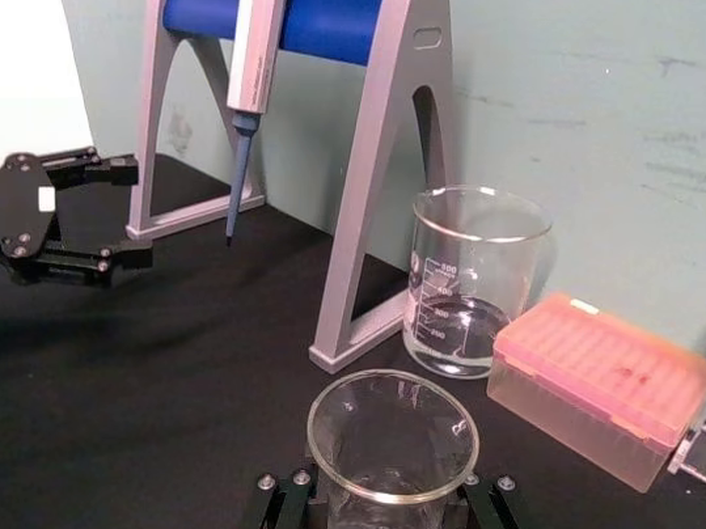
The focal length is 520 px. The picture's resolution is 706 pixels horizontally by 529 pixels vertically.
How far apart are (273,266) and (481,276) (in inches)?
9.34

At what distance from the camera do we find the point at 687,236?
12.80 inches

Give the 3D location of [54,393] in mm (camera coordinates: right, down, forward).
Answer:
(-199, 86, 342)

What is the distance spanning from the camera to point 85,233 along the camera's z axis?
1.797 ft

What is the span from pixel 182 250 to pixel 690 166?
439 mm

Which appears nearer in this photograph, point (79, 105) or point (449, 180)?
point (449, 180)

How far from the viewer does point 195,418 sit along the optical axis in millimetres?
329

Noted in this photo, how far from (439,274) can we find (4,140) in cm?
92.0

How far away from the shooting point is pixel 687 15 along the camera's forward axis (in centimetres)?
28.9

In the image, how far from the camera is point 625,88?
323 mm

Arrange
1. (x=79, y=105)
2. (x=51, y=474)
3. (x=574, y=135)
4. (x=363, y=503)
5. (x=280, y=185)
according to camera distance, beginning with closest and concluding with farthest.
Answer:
(x=363, y=503)
(x=51, y=474)
(x=574, y=135)
(x=280, y=185)
(x=79, y=105)

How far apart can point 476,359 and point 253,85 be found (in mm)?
250

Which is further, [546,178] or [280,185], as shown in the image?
[280,185]

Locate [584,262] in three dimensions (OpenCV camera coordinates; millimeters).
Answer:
(172, -1, 379)

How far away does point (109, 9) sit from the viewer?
78.2 centimetres

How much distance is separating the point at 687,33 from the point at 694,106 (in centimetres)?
4.1

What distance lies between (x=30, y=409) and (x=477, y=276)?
29.9cm

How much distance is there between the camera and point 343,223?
0.347 metres

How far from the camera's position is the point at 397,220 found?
1.650 feet

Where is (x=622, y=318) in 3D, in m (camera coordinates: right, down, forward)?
(0.197, 0.040, 0.371)

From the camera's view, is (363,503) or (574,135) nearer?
(363,503)

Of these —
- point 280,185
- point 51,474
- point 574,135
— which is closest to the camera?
point 51,474

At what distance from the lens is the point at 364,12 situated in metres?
0.324
